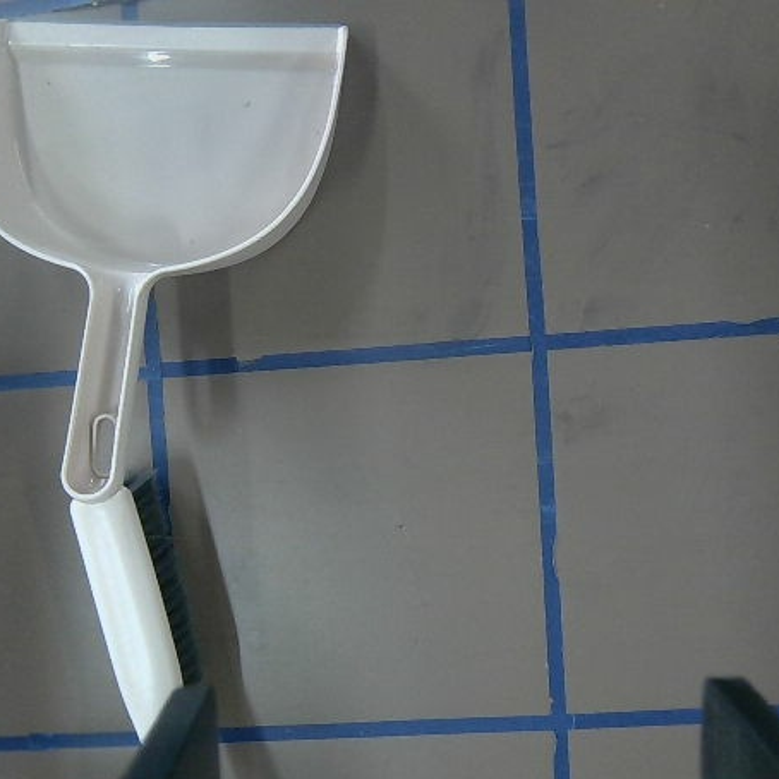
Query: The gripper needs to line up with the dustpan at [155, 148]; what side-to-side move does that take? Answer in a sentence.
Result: I need to move sideways to line up with the dustpan at [155, 148], and the move is 16.6 centimeters to the left.
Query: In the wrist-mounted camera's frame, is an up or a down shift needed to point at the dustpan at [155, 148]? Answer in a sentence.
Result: For pointing at the dustpan at [155, 148], the required shift in the wrist image is up.
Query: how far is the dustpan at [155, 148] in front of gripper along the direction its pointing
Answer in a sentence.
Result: The gripper's remaining advance to be level with the dustpan at [155, 148] is 36.0 centimeters.
